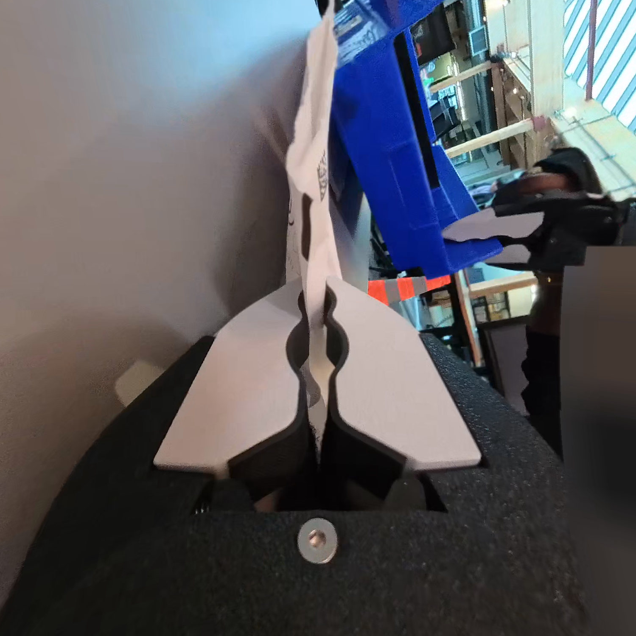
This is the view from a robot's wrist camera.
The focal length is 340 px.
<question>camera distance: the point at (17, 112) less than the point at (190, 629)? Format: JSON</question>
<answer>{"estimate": false}</answer>
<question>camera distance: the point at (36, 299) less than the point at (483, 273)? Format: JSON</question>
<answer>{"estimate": true}</answer>
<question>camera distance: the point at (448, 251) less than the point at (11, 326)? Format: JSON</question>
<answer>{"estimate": false}</answer>
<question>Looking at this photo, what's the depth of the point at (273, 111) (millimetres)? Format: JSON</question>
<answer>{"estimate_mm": 239}</answer>
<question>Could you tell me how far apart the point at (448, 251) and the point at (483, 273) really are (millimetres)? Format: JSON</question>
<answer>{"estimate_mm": 5164}</answer>
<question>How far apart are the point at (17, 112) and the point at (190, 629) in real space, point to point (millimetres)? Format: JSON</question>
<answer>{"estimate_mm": 125}</answer>
